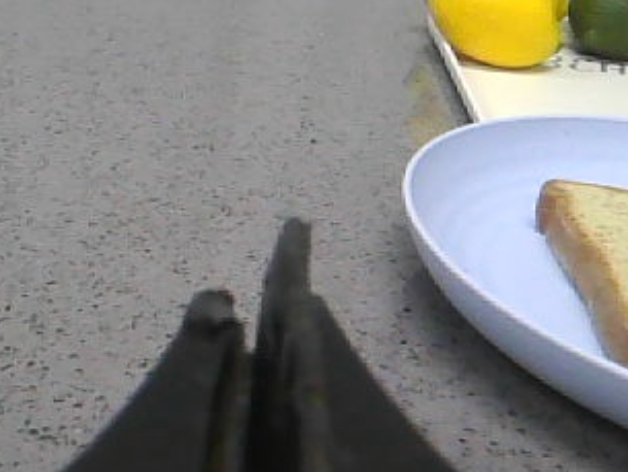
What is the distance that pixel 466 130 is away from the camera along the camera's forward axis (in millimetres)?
398

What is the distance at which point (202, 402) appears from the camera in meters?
0.089

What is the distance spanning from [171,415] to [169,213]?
0.950 ft

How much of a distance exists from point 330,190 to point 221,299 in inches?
11.78

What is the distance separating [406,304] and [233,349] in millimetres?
233

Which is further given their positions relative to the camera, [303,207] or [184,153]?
[184,153]

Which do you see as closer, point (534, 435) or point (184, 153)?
point (534, 435)

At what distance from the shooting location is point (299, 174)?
42.1 centimetres

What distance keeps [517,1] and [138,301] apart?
13.42 inches

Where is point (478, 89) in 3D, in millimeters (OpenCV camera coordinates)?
(91, -81, 556)

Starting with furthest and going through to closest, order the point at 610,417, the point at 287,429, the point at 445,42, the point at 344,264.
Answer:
the point at 445,42
the point at 344,264
the point at 610,417
the point at 287,429

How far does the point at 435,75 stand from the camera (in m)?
0.576

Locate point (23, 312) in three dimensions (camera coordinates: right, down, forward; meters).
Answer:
(-0.086, 0.023, 0.300)

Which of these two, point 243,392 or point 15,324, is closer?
point 243,392

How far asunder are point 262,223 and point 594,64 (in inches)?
13.38

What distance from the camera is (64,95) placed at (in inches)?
18.65

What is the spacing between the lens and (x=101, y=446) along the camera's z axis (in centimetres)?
8.1

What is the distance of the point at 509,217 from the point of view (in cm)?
39.2

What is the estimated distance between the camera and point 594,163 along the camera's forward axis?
0.429m

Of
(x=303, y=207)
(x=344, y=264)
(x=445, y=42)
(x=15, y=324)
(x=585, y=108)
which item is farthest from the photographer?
(x=445, y=42)

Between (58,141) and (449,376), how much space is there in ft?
0.678

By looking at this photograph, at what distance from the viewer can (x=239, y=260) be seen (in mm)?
346

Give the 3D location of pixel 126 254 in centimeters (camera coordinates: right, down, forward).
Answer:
(-6.3, 0.6, 34.1)
